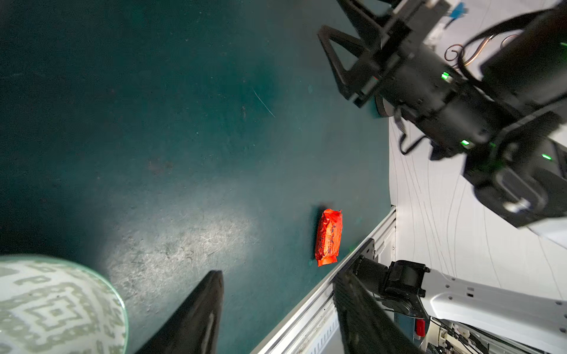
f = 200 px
tool tip to the red tea bag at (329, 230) ... 26.5 cm.
